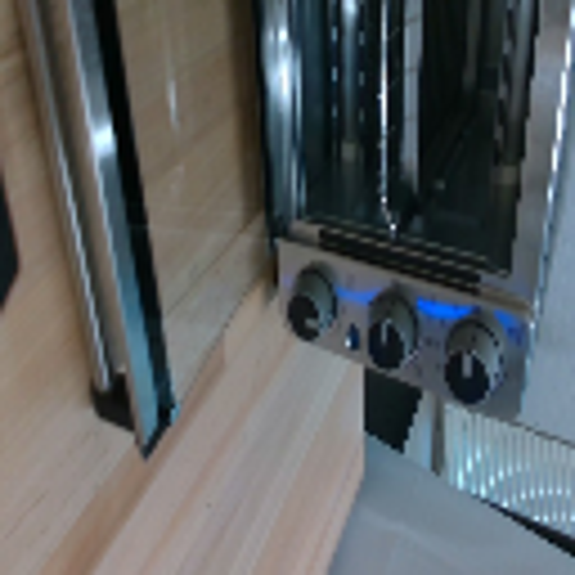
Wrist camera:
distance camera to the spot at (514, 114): 43.4 centimetres.
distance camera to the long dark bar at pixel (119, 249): 26.5 centimetres.
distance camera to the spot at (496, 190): 44.8 centimetres.
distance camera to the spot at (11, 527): 27.8 centimetres.
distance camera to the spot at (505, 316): 37.5 centimetres.
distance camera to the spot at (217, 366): 42.9 centimetres.
